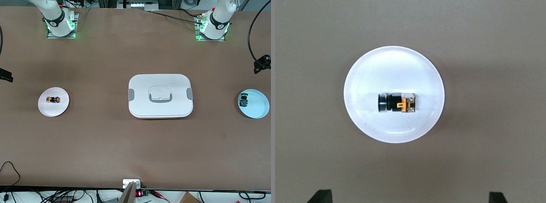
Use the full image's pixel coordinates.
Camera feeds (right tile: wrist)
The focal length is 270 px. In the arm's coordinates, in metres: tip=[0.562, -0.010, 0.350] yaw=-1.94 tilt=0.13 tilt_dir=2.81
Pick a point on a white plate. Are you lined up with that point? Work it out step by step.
White plate: pixel (360, 101)
Where the gripper would land: (421, 87)
Error right in the picture ≈ -0.118 m
Error up in the picture ≈ -0.024 m
Picture right, in the arm's axes = (cos(yaw), sin(yaw)) = (cos(-1.94), sin(-1.94)) = (-0.361, -0.933)
Picture up, in the arm's axes = (-sin(yaw), cos(yaw)) = (0.933, -0.361)
Move = error right × picture right + error up × picture up = -0.118 × (-0.361, -0.933) + (-0.024) × (0.933, -0.361) = (0.020, 0.119) m
Goal = tip + move = (0.562, -0.010) + (0.020, 0.119) = (0.582, 0.109) m
Length of the move = √(0.020² + 0.119²) = 0.121 m
Lined up (within 0.02 m)? 0.121 ≥ 0.02, so no
